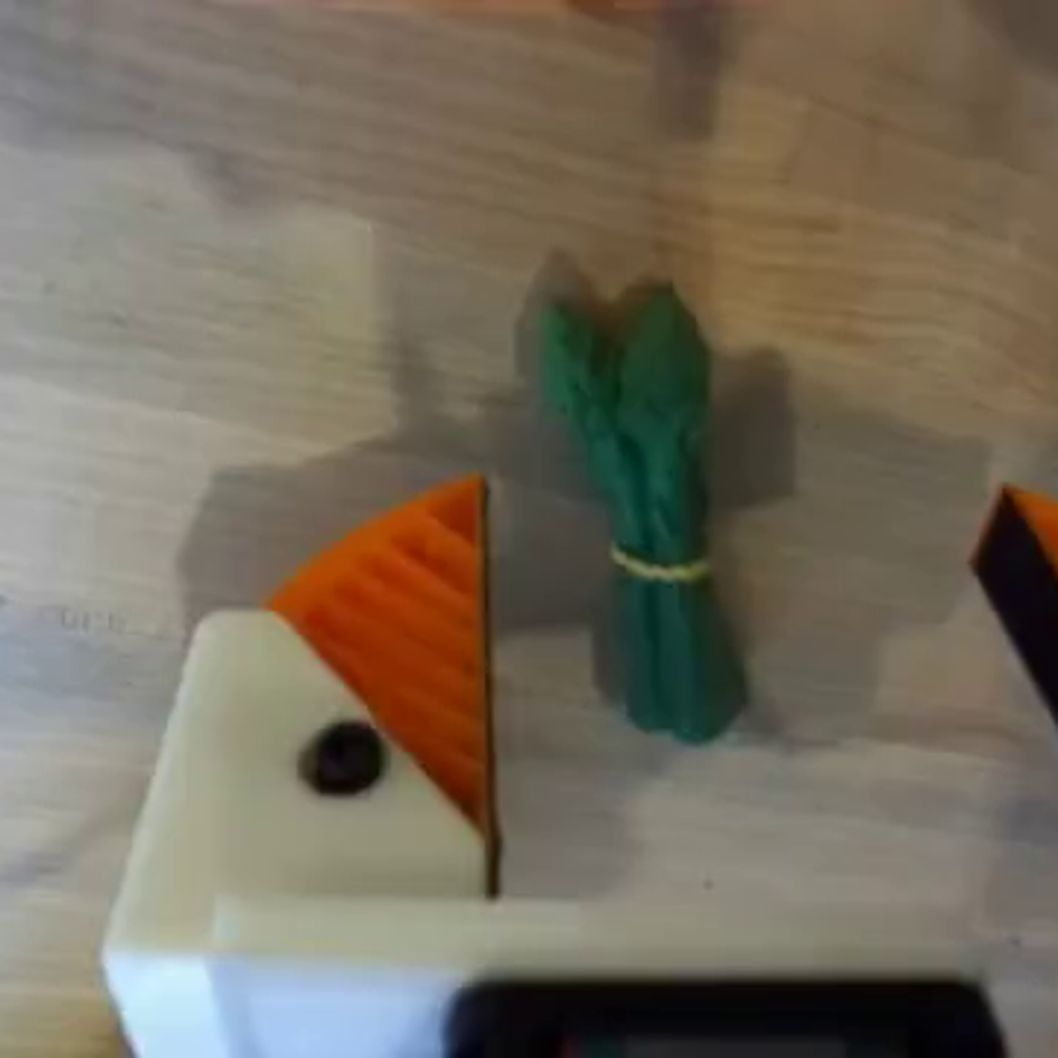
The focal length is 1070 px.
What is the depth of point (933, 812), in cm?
28.2
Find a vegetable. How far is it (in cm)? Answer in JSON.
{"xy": [648, 515], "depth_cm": 22.2}
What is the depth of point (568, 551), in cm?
24.4
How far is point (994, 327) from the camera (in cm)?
25.5
